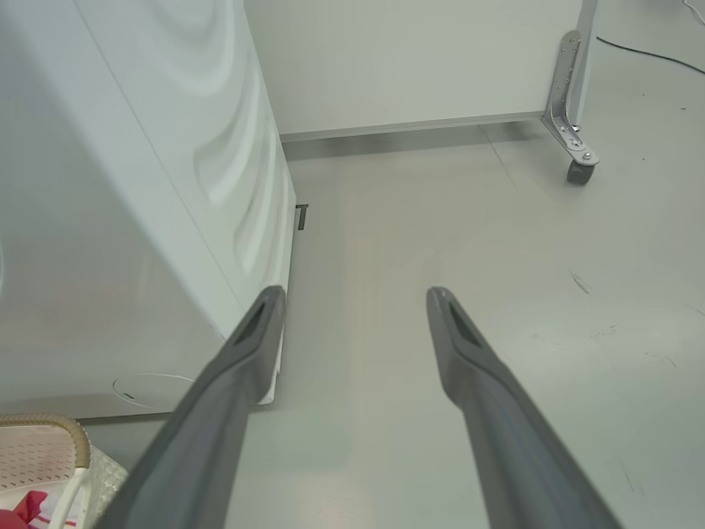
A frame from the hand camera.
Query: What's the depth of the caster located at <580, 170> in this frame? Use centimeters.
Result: 68.0 centimeters.
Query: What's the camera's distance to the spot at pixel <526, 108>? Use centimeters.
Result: 75.7 centimeters.
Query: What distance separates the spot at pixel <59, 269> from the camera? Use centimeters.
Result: 23.3 centimeters.
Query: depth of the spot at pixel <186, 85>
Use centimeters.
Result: 27.9 centimeters.
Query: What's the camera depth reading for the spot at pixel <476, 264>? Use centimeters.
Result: 59.1 centimeters.
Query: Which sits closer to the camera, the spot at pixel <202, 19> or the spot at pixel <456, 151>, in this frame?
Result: The spot at pixel <202, 19>.
